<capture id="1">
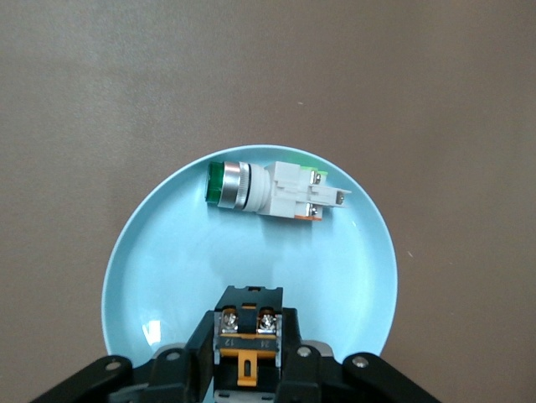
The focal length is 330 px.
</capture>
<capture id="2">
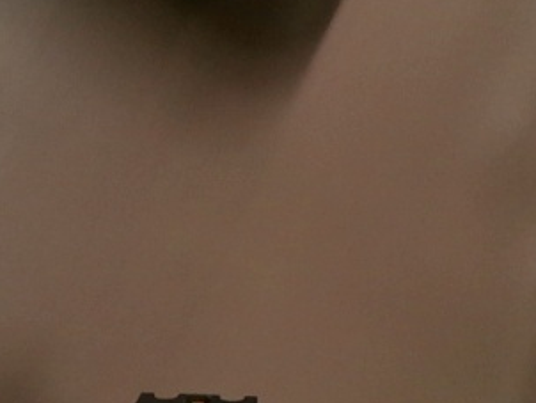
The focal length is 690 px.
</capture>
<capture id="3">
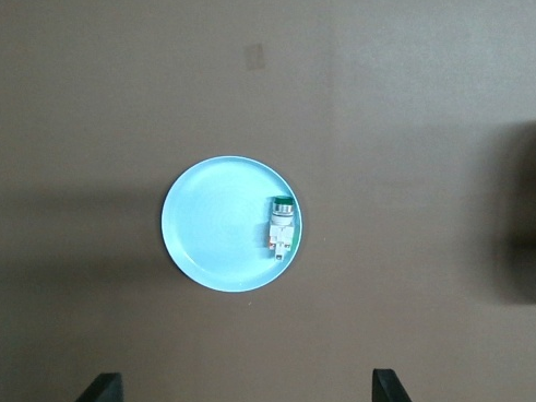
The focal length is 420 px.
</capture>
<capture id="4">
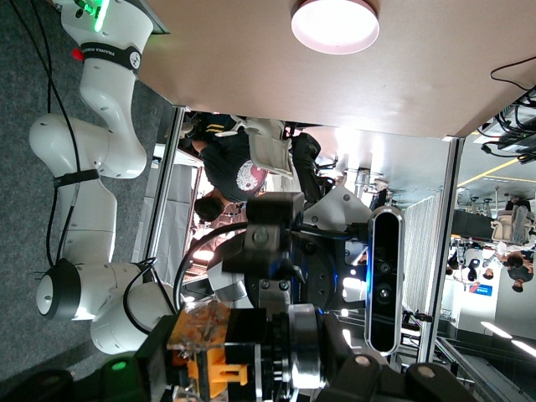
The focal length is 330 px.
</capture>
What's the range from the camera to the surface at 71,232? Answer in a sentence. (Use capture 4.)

The camera is 600 mm from the surface at 71,232.

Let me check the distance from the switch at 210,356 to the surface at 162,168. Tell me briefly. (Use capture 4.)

Best guess: 1401 mm.

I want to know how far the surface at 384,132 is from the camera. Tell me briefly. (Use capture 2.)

Roughly 520 mm.

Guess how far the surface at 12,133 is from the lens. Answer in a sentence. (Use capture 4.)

Its depth is about 810 mm.

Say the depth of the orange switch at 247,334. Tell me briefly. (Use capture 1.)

Roughly 136 mm from the viewpoint.

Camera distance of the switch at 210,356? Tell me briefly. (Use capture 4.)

About 123 mm.

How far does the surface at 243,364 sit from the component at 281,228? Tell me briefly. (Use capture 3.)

Roughly 226 mm in a straight line.

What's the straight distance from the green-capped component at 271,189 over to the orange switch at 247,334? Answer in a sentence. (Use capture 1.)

It comes to 79 mm.

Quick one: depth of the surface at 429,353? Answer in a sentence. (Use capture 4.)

It's about 1170 mm away.

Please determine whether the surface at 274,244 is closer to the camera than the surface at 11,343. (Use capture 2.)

No

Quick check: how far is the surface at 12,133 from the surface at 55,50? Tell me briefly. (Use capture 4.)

Estimated: 264 mm.

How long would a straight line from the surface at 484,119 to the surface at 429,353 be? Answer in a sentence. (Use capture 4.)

My estimate is 841 mm.

